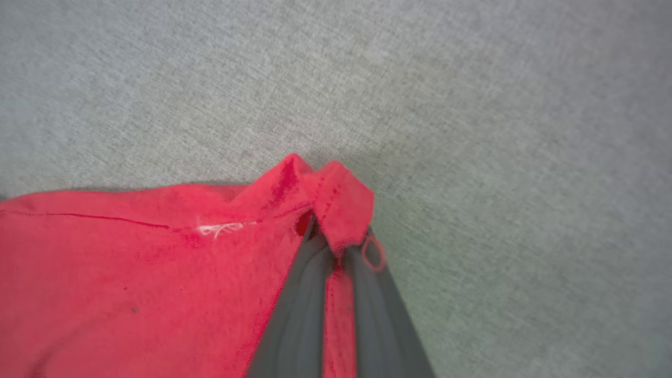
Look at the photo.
Estimate depth: the surface at (531,126).

10.4 centimetres

Estimate depth: the surface at (279,13).

10.5 centimetres

Estimate depth: the surface at (472,105).

10.4 centimetres

Estimate depth: the surface at (501,230).

10.7 centimetres

Estimate depth: the surface at (479,321).

11.1 centimetres

Estimate depth: the surface at (550,248).

10.7 centimetres

Tell me the distance from the camera to the surface at (476,192).

10.6 centimetres

